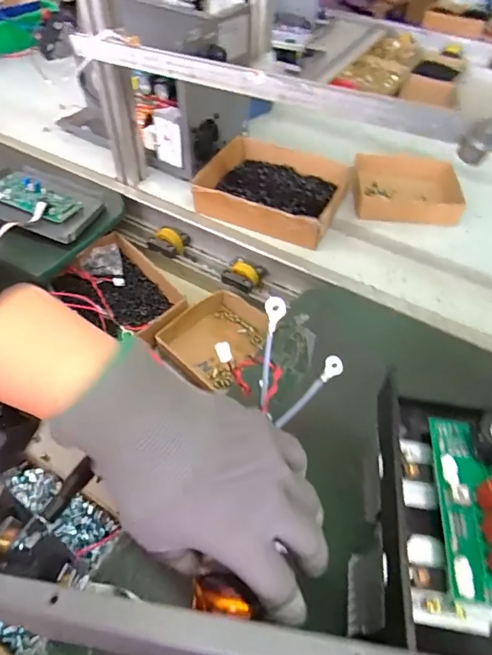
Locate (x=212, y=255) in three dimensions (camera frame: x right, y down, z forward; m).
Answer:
(-0.056, -0.123, 0.762)

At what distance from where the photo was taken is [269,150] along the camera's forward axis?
0.816 m

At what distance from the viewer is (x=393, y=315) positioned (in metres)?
0.630

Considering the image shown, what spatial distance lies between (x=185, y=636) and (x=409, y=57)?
62.84 inches

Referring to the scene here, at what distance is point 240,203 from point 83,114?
19.56 inches

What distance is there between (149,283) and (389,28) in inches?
47.76

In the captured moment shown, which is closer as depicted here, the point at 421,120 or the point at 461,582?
the point at 461,582

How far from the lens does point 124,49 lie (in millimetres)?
599

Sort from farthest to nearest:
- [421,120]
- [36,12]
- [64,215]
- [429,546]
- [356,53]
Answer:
[356,53], [36,12], [64,215], [421,120], [429,546]

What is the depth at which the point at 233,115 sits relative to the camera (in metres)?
0.851

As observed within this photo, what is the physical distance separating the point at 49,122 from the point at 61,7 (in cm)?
45.6

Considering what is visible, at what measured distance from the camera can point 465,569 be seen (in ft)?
0.844

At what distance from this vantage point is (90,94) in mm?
940

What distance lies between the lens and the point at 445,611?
25.4 centimetres

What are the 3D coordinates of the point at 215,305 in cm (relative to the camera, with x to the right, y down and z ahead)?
(-4.7, -3.4, 69.8)

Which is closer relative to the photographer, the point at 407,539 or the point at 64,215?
the point at 407,539

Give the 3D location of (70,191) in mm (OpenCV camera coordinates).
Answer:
(-297, -230, 757)

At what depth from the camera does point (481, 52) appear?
52.15 inches

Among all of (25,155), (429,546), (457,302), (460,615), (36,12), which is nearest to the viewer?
(460,615)

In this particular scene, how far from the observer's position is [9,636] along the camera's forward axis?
0.410 m

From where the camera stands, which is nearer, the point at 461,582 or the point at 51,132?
the point at 461,582

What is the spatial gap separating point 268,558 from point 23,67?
1280 mm

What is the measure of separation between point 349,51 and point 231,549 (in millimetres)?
1491
